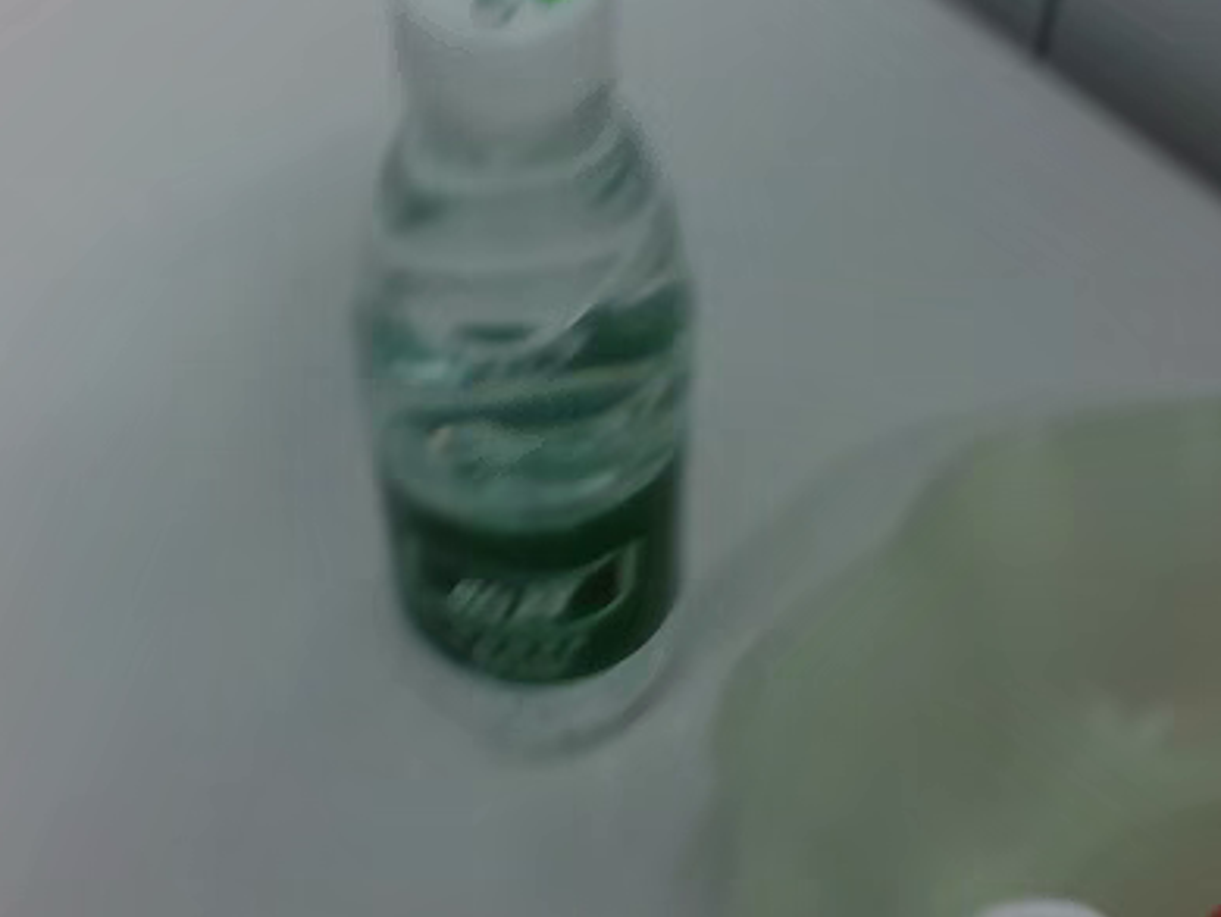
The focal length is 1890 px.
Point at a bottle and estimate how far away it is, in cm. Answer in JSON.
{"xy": [527, 289], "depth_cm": 29.6}
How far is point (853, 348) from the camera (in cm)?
45.9
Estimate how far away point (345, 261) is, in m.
0.480
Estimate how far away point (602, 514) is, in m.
0.330
